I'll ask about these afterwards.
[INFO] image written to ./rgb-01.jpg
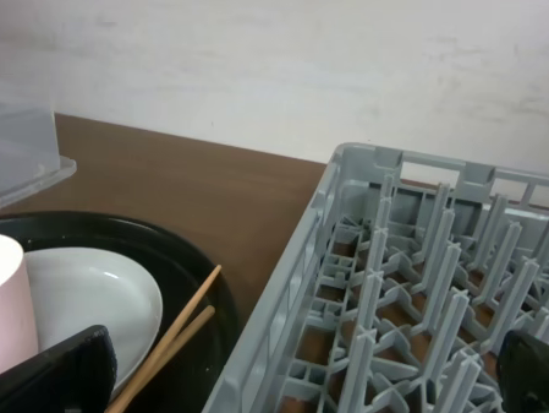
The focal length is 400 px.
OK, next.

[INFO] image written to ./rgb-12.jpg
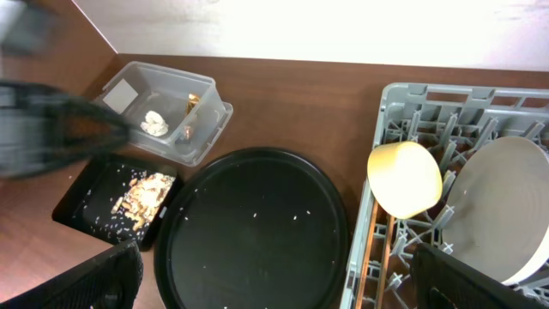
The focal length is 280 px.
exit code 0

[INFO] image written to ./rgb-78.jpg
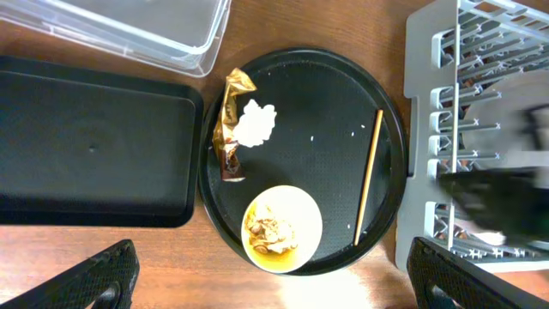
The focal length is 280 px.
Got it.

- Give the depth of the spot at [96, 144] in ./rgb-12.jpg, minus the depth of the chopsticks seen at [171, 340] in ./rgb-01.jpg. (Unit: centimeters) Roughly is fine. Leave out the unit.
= -7
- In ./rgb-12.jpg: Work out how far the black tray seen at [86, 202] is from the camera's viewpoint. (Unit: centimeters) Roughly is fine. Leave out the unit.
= 66
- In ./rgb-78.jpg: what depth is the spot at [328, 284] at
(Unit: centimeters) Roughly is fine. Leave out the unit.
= 47
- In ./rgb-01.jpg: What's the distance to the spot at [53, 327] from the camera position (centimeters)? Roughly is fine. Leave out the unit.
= 32
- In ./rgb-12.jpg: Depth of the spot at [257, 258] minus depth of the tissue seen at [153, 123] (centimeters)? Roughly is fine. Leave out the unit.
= -21
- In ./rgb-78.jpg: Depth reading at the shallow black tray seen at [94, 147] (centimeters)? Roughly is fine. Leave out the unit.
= 37
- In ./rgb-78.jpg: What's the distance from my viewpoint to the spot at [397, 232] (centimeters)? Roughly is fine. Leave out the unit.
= 51
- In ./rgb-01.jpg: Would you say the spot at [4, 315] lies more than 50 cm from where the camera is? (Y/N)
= N.
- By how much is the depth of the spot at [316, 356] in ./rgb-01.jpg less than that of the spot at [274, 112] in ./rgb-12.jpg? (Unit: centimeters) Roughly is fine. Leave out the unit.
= 37
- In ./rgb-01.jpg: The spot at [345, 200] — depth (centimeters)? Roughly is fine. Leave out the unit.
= 45
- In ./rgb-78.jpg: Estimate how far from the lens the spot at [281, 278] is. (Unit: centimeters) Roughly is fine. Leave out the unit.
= 44
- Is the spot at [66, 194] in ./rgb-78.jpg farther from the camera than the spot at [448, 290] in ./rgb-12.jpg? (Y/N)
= Y.
